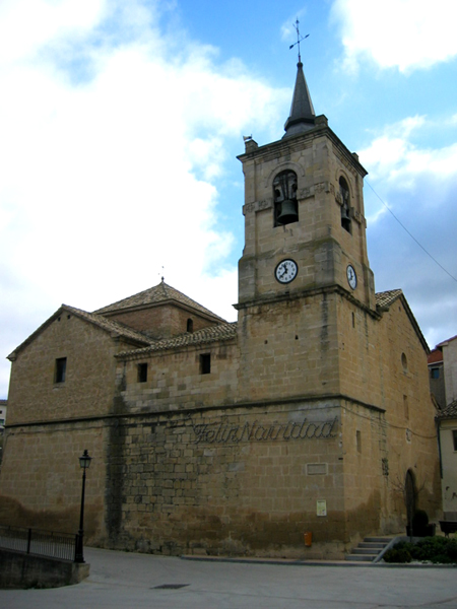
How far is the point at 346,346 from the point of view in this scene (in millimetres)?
20000

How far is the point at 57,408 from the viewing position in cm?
2525

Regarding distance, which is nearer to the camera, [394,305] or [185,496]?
[185,496]

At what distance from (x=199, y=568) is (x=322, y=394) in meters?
6.31

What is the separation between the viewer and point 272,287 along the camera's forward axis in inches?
846

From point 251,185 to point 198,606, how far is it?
1586 cm

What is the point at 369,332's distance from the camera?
73.2 feet

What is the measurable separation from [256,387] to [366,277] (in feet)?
20.9

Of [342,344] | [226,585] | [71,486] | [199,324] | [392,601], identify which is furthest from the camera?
[199,324]

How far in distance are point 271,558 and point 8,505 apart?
12419 mm

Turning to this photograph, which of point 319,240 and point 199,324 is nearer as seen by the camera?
point 319,240

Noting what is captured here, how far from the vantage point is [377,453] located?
2109 cm

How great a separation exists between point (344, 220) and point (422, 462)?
35.6 feet

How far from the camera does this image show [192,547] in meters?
20.3

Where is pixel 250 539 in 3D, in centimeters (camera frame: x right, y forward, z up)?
(69, 1914, -740)

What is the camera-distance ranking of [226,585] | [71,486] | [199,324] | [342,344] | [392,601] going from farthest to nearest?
1. [199,324]
2. [71,486]
3. [342,344]
4. [226,585]
5. [392,601]

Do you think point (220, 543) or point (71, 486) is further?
point (71, 486)

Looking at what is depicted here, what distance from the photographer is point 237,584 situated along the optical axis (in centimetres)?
1442

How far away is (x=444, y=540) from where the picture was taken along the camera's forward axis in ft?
57.1

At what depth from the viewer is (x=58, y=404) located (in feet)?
82.9

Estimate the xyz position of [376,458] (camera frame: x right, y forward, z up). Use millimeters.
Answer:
(5090, 20938, -5300)

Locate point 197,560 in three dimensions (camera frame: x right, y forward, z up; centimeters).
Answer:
(-99, 1938, -817)

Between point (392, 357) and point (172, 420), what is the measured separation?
9.23m
